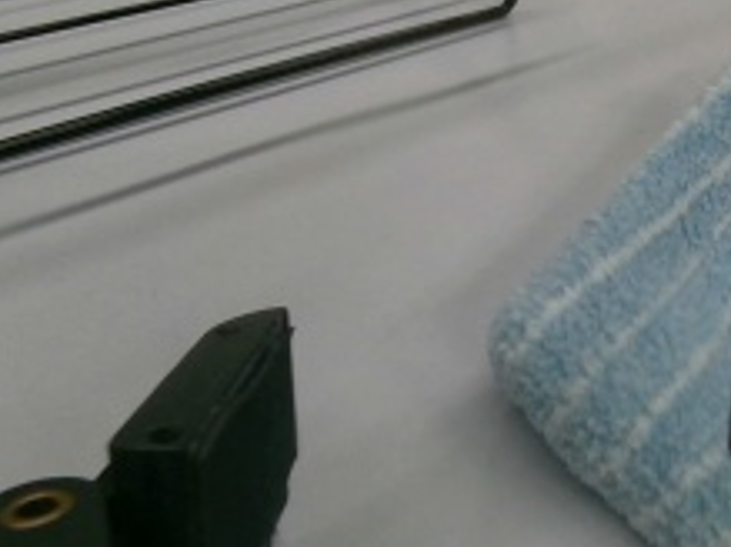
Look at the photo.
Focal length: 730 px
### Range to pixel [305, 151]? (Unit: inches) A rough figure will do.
Roughly 8 inches from the viewpoint.

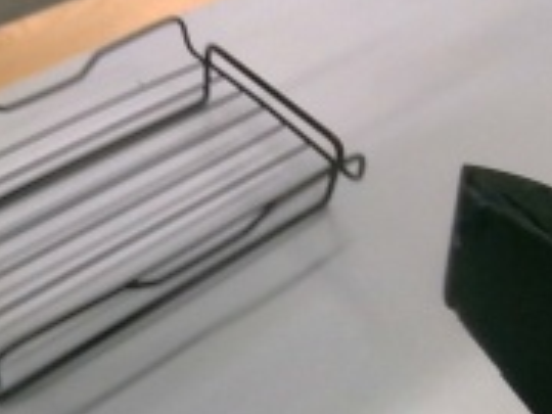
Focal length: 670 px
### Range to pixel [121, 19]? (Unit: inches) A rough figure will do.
Roughly 20 inches from the viewpoint.

